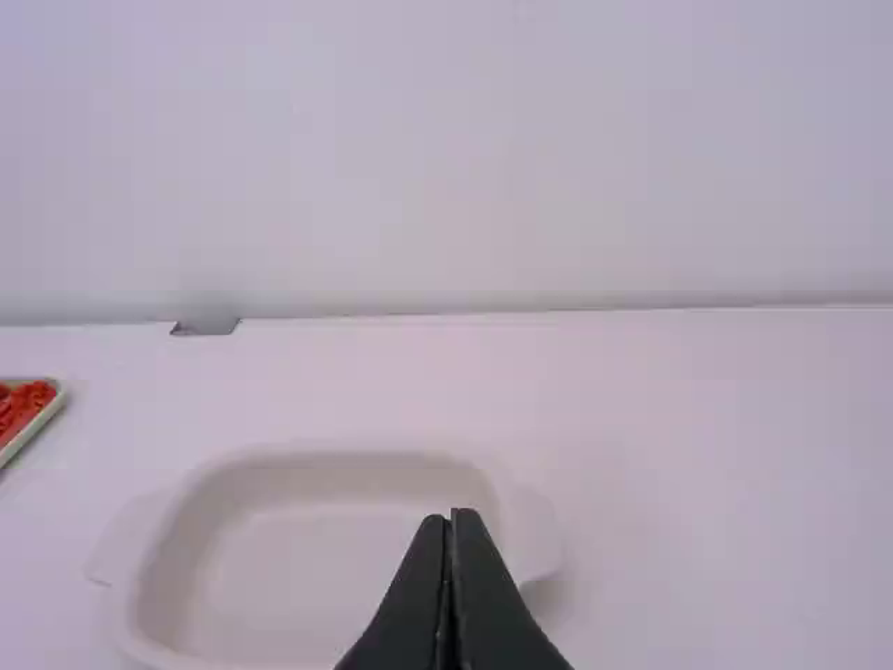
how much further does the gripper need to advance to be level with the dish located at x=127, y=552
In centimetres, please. ~12.9cm.
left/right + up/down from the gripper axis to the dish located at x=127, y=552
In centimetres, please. Left: 16.3cm and down: 14.2cm.
